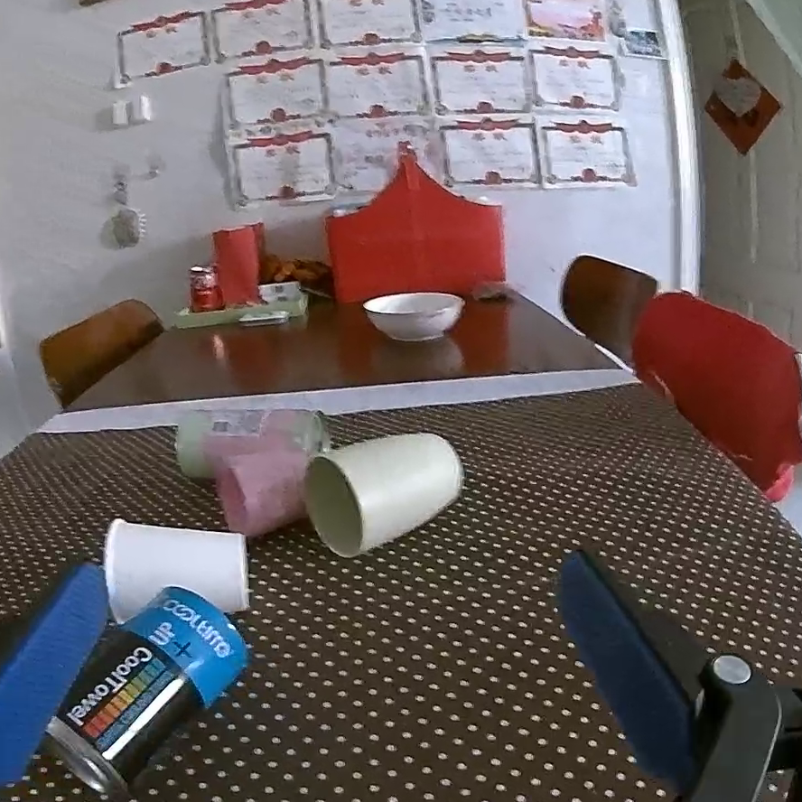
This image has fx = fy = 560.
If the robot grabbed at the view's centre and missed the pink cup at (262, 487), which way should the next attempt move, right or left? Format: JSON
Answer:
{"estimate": "left"}
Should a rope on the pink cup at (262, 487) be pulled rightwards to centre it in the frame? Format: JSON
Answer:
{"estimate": "yes"}
